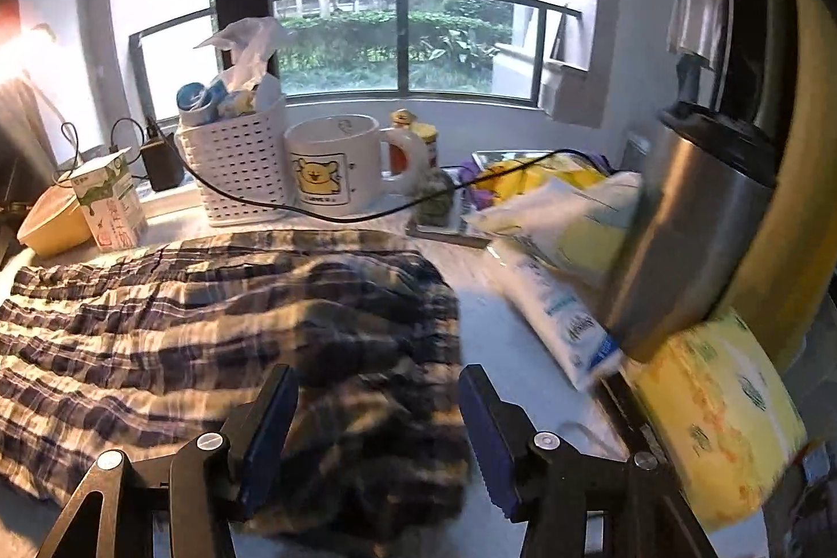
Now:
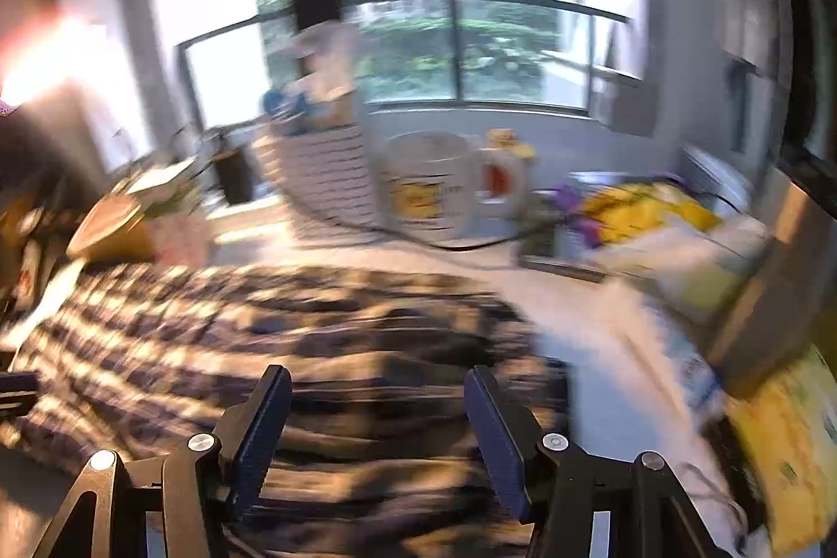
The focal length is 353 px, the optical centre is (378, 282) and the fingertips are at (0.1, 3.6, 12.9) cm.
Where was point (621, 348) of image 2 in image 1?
[506, 308]
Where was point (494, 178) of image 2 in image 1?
[394, 156]
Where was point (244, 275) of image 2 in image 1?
[177, 250]
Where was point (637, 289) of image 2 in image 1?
[518, 251]
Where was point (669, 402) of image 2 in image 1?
[555, 360]
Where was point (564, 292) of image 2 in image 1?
[450, 256]
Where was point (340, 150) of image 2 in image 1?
[248, 134]
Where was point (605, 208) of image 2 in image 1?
[495, 178]
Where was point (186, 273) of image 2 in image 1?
[121, 258]
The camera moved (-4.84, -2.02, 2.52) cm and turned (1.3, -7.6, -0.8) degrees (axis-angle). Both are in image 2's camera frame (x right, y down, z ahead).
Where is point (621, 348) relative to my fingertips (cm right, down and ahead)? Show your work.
In image 1: (506, 308)
Lens distortion: too large to triangulate
Estimated depth ≈ 20.1 cm
Right of the camera ≈ 17.0 cm
Down from the camera ≈ 4.6 cm
Offset = (right, down, depth) − fingertips = (17.0, 4.6, 20.1) − (0.1, 3.6, 12.9) = (16.9, 1.0, 7.2) cm
If I closed now, would that point be between the fingertips? no
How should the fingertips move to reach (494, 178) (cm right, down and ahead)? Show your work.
In image 1: (394, 156)
Lens distortion: too large to triangulate
Estimated depth ≈ 31.9 cm
Right of the camera ≈ 11.2 cm
Down from the camera ≈ -10.2 cm
Offset = (right, down, depth) − fingertips = (11.2, -10.2, 31.9) − (0.1, 3.6, 12.9) = (11.1, -13.8, 19.0) cm
If I closed now, would that point be between the fingertips? no
